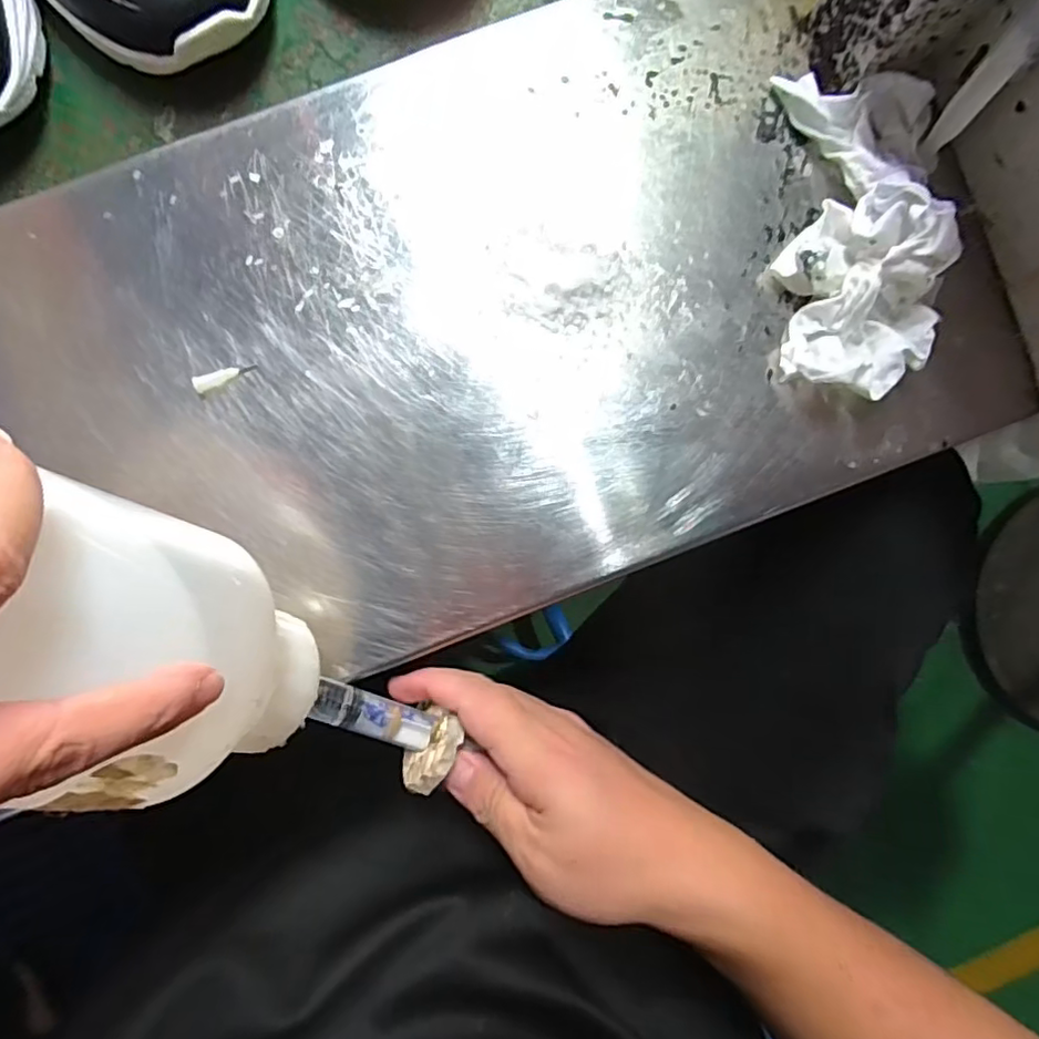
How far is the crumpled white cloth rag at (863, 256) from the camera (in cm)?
25.6
